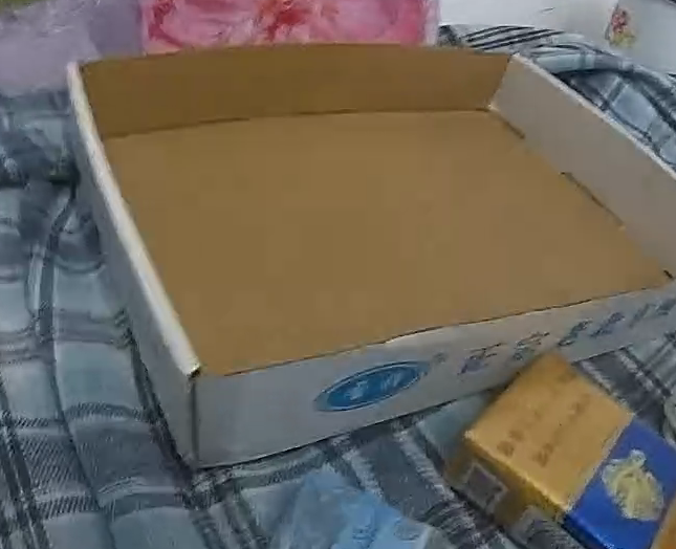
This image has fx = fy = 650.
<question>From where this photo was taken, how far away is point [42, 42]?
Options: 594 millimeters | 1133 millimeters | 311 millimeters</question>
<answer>311 millimeters</answer>
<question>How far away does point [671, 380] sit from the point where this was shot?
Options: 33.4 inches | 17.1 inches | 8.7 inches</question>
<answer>8.7 inches</answer>
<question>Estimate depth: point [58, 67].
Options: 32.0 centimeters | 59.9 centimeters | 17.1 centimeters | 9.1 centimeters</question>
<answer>32.0 centimeters</answer>
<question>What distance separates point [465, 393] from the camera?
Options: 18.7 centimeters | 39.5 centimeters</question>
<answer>18.7 centimeters</answer>
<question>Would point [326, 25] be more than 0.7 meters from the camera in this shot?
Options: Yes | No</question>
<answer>No</answer>
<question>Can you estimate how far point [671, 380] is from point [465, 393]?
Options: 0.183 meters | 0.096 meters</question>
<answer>0.096 meters</answer>
